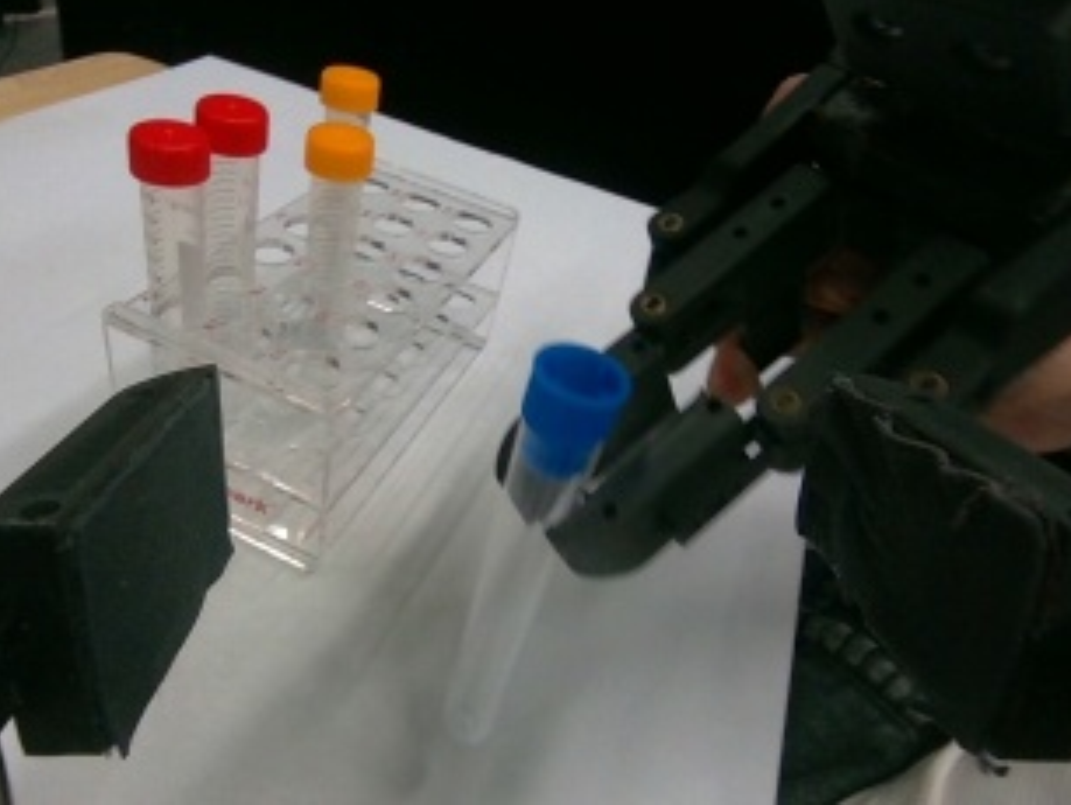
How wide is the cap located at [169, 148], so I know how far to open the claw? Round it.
0.02 m or so.

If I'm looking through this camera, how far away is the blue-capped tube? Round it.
The blue-capped tube sits about 0.12 m away.

